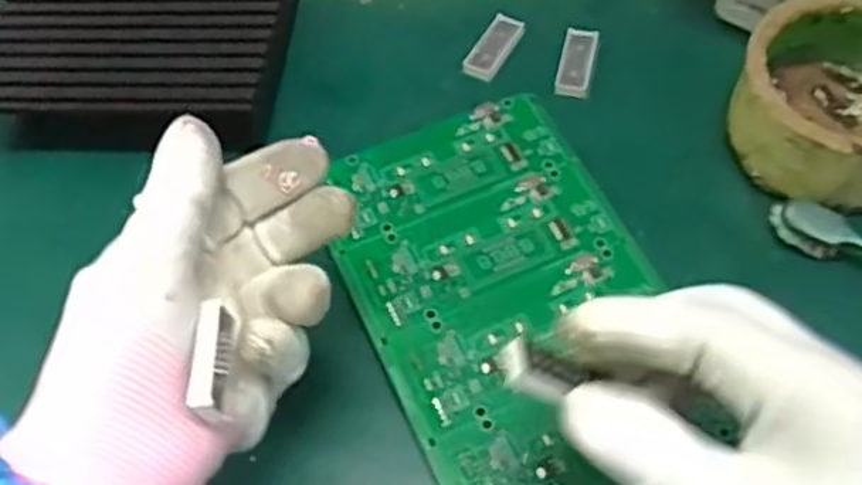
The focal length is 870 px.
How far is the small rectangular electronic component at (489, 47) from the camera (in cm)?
43.4
